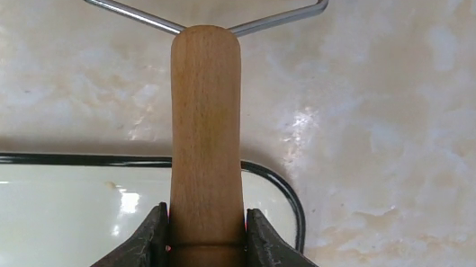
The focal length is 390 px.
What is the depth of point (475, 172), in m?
0.239
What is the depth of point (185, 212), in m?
0.128
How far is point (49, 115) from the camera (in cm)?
22.9
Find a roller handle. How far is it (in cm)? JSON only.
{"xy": [206, 215], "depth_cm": 12.7}
